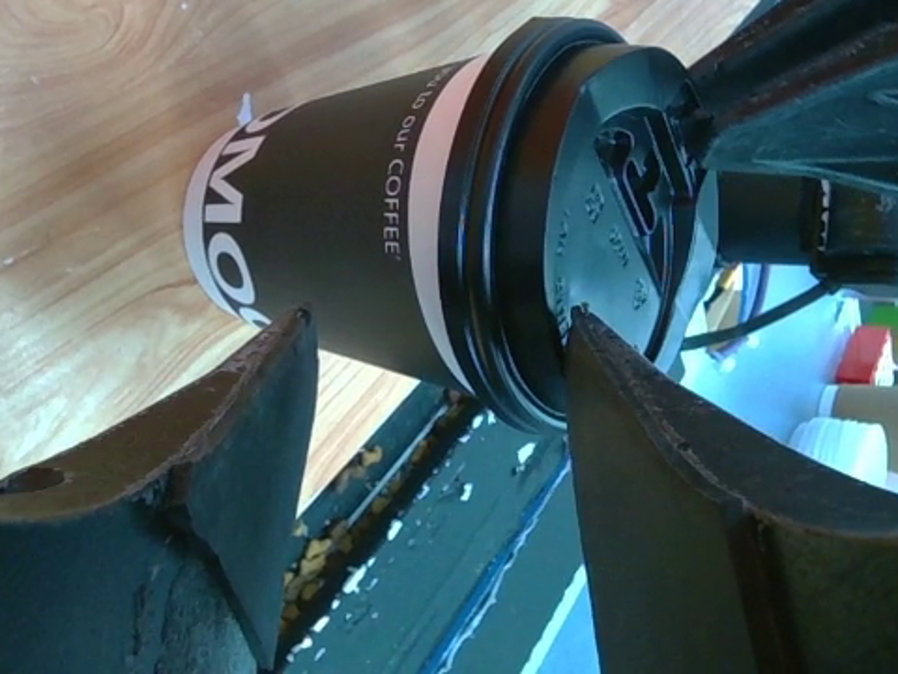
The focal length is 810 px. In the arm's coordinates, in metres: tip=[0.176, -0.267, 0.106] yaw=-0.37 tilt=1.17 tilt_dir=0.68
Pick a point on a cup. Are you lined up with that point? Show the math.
Cup: pixel (457, 201)
Going straight down, the gripper lands at: (439, 326)
Offset right in the image: about -0.002 m
Offset up in the image: about 0.023 m
Image right, in the arm's axes = (cos(yaw), sin(yaw)) = (cos(-0.37), sin(-0.37)) = (0.932, -0.362)
Image up, in the arm's axes = (-sin(yaw), cos(yaw)) = (0.362, 0.932)
Move = offset right * image right + offset up * image up = -0.002 * (0.932, -0.362) + 0.023 * (0.362, 0.932) = (0.006, 0.022) m
New position = tip + move = (0.176, -0.267) + (0.006, 0.022) = (0.182, -0.245) m
Length of the move = sqrt(0.006^2 + 0.022^2) = 0.023 m
Lined up (within 0.02 m)? 0.023 >= 0.02, so no
